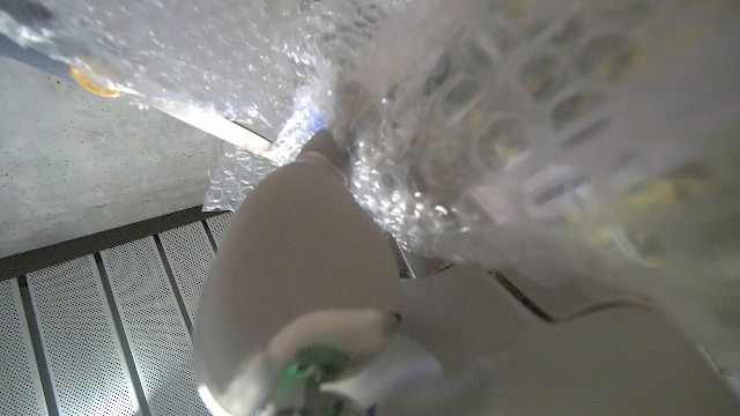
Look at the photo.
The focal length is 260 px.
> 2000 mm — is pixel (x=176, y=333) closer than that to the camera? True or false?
true
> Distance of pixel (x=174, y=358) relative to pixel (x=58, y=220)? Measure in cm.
64.2
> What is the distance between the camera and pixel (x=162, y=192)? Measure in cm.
112.7
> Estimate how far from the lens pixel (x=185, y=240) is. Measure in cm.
124.7
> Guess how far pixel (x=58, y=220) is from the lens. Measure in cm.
95.8
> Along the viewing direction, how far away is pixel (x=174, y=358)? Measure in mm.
1048
